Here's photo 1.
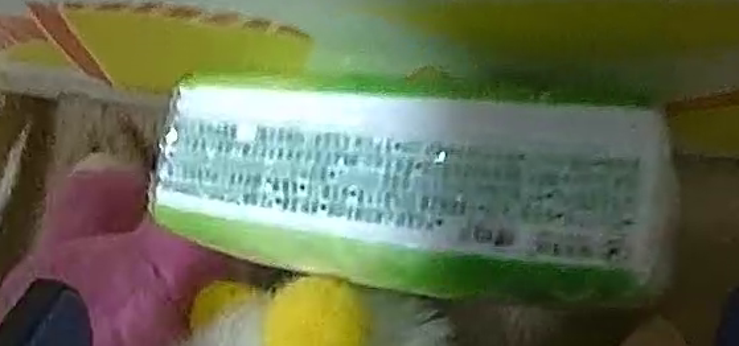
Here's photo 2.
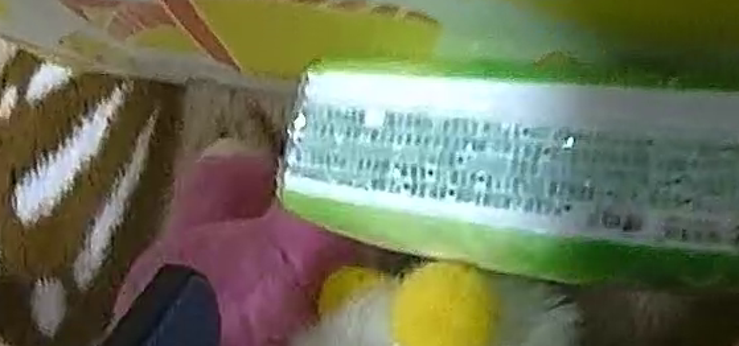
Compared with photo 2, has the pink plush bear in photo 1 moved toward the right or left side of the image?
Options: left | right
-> left
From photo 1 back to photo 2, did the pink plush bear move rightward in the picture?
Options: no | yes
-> yes
